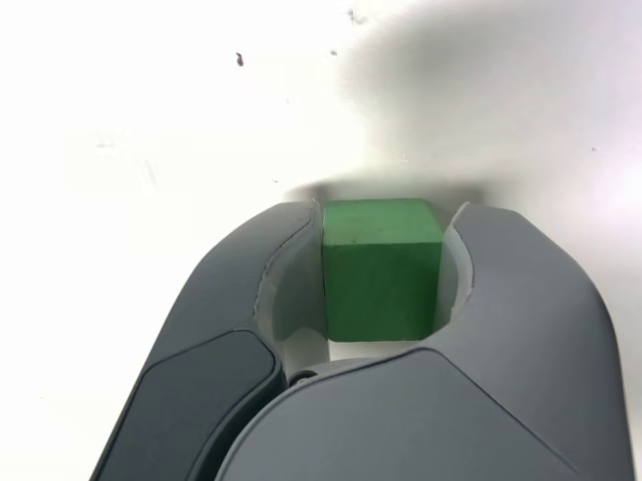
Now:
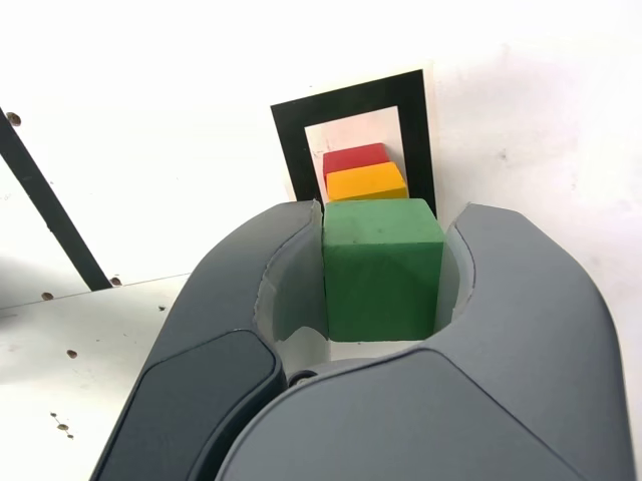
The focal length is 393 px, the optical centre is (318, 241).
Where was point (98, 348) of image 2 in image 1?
out of view
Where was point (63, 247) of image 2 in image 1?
out of view
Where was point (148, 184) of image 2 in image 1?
out of view
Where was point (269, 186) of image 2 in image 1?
out of view
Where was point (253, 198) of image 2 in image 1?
out of view
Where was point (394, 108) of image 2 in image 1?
out of view
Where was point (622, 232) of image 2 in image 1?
out of view
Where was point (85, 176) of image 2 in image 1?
out of view
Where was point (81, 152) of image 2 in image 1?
out of view
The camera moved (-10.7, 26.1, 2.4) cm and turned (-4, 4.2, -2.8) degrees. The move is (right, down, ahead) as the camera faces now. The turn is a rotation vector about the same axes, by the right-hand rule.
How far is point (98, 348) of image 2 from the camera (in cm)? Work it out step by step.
Same point in image 1: out of view, so can't triangulate
Depth ≈ 35.8 cm
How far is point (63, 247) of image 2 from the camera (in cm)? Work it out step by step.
Same point in image 1: out of view, so can't triangulate
Depth ≈ 30.5 cm
